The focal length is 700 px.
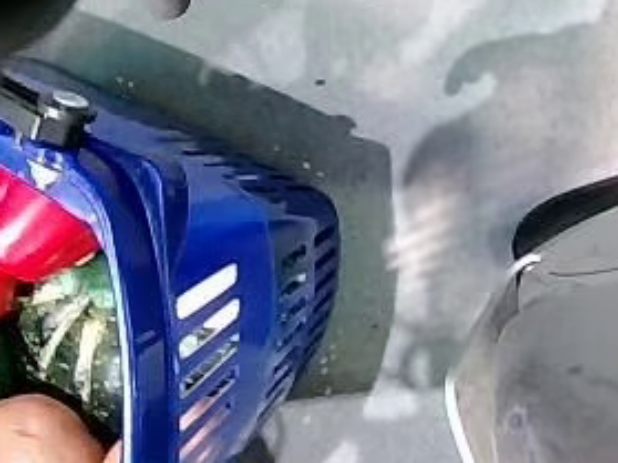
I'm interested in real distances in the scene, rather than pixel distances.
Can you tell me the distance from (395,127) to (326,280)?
162 mm

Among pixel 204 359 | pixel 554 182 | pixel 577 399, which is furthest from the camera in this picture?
pixel 554 182

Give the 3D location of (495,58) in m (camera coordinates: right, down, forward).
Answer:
(0.149, -0.140, 0.566)

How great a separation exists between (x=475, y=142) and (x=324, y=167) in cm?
13.2

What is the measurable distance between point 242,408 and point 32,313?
0.746 feet

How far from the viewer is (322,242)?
1.564 feet

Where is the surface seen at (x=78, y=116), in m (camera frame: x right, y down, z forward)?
(-0.089, -0.044, 0.264)

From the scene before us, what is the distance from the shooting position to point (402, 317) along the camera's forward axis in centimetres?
62.7

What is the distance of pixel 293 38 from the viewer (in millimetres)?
617

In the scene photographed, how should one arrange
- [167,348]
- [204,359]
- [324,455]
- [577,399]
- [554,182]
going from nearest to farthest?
[577,399], [167,348], [204,359], [554,182], [324,455]

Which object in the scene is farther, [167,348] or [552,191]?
[552,191]

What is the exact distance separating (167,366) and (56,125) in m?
0.10

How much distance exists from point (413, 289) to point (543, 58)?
0.22 m

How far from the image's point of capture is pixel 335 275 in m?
0.56

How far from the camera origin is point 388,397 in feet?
2.11

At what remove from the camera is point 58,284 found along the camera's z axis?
48.8 cm

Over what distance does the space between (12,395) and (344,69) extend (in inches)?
14.26

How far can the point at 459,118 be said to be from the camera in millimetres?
584

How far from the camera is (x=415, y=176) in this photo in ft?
1.98

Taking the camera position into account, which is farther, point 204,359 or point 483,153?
point 483,153

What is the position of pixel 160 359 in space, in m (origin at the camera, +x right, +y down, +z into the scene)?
(-0.055, 0.046, 0.260)

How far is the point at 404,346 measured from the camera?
631mm
